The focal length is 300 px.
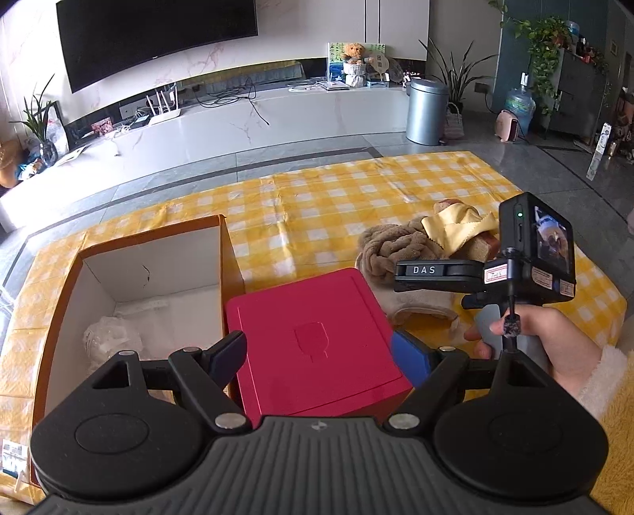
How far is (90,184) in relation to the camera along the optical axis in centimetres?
140.5

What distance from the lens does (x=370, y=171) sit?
23.40 inches

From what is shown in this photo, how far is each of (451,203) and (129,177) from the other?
5.854ft

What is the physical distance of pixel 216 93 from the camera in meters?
1.546

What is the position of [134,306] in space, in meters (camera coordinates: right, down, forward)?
(-0.261, 0.059, 0.360)

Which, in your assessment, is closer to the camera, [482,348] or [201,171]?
[482,348]

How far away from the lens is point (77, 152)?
127.3 centimetres

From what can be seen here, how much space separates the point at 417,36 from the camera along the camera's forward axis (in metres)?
1.495

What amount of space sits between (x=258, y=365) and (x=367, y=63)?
1.914 metres

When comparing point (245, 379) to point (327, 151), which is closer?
point (245, 379)

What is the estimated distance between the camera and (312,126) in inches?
63.65

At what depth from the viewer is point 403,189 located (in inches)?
21.37

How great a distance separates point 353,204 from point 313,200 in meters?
0.072

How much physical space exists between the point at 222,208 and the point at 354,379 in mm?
429

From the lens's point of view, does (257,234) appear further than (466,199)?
No

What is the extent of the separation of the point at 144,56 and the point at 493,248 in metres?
1.846

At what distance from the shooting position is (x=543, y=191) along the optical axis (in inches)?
51.76

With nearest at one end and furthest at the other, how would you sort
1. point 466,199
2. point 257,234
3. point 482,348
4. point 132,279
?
point 482,348
point 132,279
point 257,234
point 466,199

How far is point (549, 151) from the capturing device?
1.760 meters

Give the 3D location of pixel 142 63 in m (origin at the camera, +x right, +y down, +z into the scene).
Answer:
(-1.002, -1.145, 1.162)

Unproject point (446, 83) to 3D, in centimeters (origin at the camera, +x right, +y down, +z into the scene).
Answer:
(93.0, -131.4, 171.3)

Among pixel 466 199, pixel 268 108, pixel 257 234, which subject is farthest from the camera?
pixel 268 108

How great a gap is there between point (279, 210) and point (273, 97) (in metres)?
1.274
